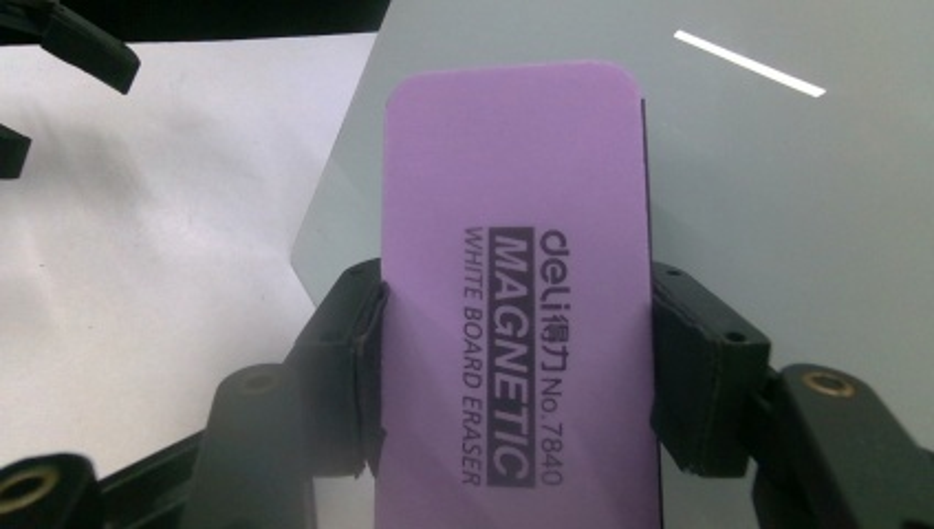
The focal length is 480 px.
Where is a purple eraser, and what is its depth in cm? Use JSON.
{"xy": [520, 448], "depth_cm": 7.3}
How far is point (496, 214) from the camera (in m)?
0.079
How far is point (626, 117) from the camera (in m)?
0.079
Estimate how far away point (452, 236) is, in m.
0.079
